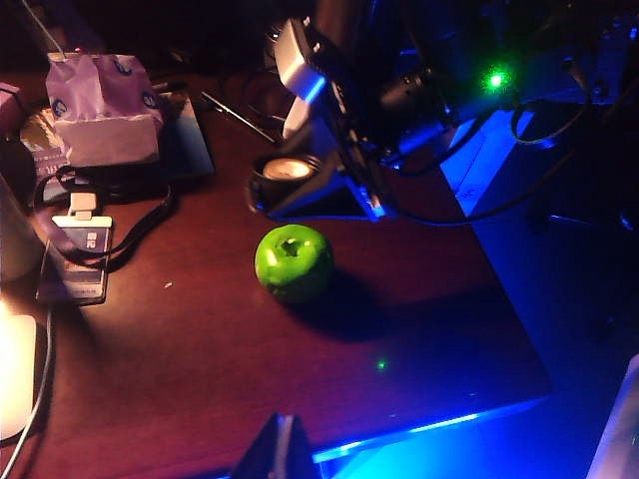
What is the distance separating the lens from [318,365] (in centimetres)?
45.7

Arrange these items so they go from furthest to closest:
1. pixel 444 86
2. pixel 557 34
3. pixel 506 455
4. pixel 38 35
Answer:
pixel 506 455 > pixel 38 35 > pixel 444 86 > pixel 557 34

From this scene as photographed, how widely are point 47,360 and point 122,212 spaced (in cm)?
18.1

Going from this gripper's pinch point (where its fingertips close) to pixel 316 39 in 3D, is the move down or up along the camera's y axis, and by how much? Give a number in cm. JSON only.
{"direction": "up", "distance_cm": 17.6}

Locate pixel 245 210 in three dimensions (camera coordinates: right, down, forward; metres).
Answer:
(-0.102, -0.038, 0.555)

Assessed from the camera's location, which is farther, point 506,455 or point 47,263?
point 506,455

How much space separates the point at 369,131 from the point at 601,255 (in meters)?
1.763

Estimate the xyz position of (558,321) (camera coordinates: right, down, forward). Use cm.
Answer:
(79.4, 28.0, 157.0)

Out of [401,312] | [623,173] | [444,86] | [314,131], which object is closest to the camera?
[444,86]

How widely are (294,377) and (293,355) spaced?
22 millimetres

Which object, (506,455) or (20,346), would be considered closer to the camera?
(20,346)

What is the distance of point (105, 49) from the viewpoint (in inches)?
26.22

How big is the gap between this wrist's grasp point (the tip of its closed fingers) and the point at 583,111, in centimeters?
28.5

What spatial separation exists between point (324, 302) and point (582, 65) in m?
0.323

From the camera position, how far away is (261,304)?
1.591 ft

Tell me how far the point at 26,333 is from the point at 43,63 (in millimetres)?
425

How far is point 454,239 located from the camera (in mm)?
576

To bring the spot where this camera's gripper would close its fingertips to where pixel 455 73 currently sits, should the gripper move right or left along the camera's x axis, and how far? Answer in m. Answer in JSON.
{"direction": "right", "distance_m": 0.099}

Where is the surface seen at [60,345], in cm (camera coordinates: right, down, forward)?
(-25.3, 9.9, 43.0)

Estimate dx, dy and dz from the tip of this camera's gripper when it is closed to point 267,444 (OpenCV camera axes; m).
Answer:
(-0.002, -0.001, -0.012)

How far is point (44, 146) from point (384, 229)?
42.7 cm

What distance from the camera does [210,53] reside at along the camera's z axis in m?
0.697

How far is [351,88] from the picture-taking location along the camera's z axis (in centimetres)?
33.1

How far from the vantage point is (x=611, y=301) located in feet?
5.407

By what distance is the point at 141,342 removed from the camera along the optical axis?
1.453 feet

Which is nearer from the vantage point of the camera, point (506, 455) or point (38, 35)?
point (38, 35)

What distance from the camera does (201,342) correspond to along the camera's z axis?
1.483ft
